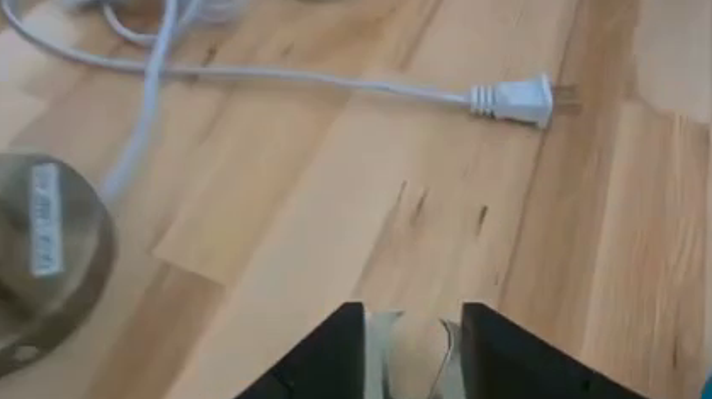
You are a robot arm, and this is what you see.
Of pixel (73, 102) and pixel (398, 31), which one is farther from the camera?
pixel (398, 31)

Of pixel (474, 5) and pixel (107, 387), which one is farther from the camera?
pixel (474, 5)

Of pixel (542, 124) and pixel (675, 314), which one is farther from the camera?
pixel (542, 124)

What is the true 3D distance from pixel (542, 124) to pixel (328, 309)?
141 millimeters

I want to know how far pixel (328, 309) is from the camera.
207 millimeters

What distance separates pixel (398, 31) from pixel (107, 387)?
234 millimeters

